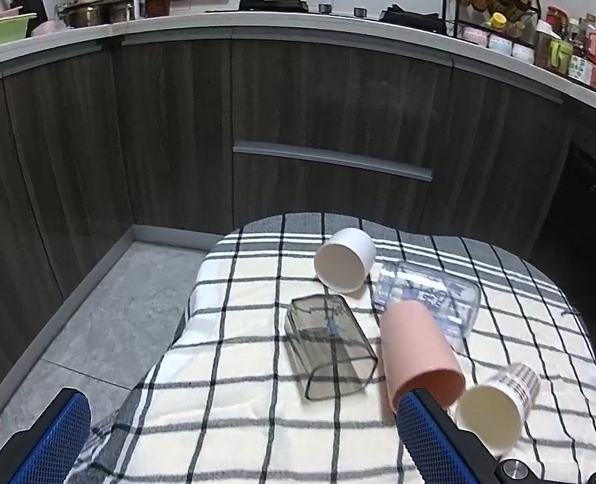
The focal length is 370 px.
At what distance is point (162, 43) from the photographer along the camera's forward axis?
926mm

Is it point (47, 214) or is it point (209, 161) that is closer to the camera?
point (47, 214)

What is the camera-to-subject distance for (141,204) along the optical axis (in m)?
1.25

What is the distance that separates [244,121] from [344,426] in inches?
36.20

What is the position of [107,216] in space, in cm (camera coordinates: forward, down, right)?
(111.0, -9.6, -61.9)

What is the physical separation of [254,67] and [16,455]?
1.04 m

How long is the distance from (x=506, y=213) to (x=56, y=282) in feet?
4.48

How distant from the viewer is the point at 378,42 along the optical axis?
868mm

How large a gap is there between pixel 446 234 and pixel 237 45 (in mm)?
834

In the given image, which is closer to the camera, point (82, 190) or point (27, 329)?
point (27, 329)

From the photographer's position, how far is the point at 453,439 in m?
0.08

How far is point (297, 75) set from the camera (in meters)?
0.95

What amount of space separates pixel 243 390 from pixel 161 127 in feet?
3.20

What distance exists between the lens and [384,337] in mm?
366

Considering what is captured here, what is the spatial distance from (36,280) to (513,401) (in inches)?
40.00

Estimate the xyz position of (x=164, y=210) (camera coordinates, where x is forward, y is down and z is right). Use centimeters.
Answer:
(124.9, -11.8, -46.4)

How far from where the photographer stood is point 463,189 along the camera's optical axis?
1.05 metres

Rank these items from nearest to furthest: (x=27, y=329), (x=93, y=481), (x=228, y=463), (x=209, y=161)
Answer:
1. (x=93, y=481)
2. (x=228, y=463)
3. (x=27, y=329)
4. (x=209, y=161)

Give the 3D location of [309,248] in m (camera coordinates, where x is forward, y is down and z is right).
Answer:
(0.549, 0.009, 0.017)

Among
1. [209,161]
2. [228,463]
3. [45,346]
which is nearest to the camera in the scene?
[228,463]

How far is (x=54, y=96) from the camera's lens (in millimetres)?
754

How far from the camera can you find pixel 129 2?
118.0 centimetres

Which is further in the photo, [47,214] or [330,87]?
[330,87]
